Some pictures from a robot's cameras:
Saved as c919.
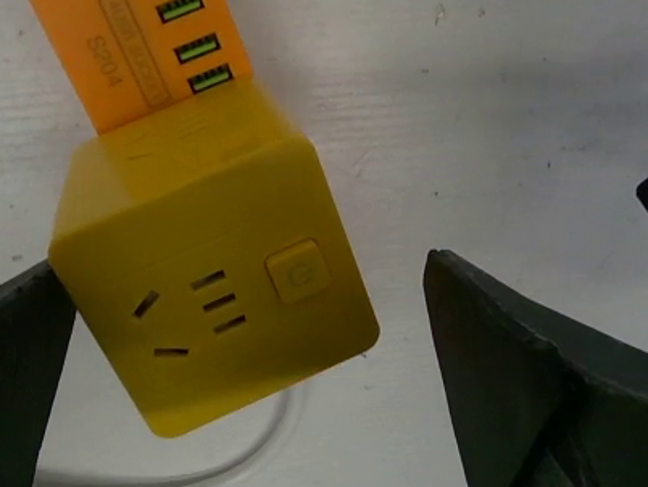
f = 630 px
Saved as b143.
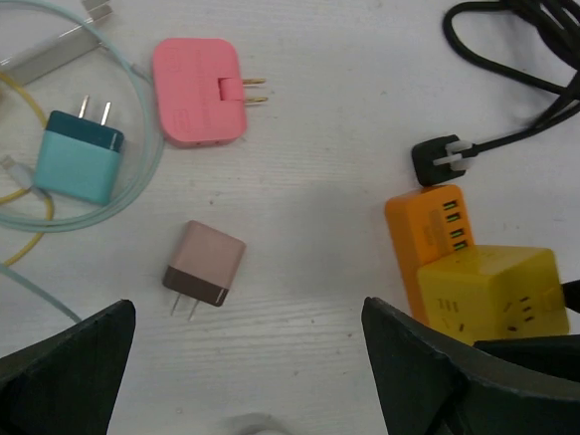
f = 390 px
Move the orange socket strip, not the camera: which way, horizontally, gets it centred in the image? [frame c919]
right
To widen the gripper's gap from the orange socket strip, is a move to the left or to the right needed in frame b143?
left
